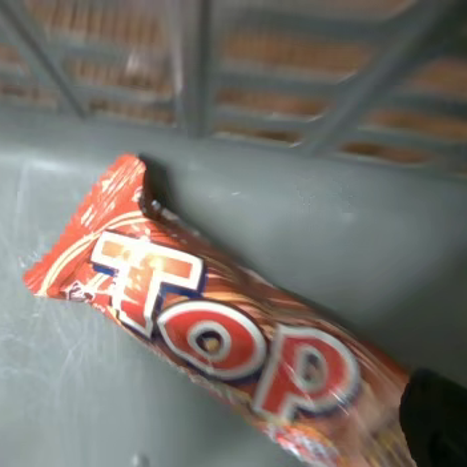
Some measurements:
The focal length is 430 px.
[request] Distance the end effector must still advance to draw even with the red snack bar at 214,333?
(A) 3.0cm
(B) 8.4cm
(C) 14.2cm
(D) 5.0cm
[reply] A
